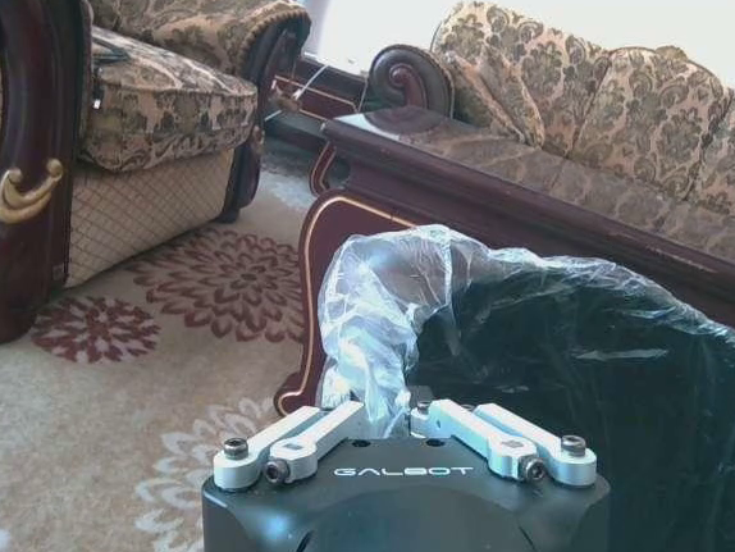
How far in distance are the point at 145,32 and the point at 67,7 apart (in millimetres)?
649

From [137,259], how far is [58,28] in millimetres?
594

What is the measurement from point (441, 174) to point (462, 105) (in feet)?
4.305

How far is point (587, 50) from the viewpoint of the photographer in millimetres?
2163

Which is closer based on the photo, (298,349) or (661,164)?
(298,349)

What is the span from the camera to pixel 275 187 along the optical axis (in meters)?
2.002

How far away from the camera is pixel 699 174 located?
215.5 cm

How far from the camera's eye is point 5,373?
0.755 meters

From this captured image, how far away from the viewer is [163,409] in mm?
796

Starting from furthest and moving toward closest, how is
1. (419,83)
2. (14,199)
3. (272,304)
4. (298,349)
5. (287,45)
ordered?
(419,83) → (287,45) → (272,304) → (298,349) → (14,199)

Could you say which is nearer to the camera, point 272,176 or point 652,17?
point 272,176

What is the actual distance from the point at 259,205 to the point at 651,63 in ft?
5.730

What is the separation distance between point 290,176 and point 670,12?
6.072ft

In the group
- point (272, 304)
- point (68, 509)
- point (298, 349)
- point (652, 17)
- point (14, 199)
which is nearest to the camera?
point (68, 509)

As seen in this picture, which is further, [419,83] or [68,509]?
[419,83]

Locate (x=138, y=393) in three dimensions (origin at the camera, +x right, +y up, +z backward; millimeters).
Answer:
(-370, -191, -806)

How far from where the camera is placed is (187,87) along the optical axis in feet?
3.111

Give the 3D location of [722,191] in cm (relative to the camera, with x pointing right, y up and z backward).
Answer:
(148.9, 35.4, -212.2)

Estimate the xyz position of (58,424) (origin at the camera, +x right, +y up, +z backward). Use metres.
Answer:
(-0.441, -0.212, -0.705)

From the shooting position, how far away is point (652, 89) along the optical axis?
2.132 metres

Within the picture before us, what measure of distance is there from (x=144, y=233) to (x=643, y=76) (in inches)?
82.38

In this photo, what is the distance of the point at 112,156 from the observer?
84.9 cm

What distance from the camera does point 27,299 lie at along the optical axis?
807 mm
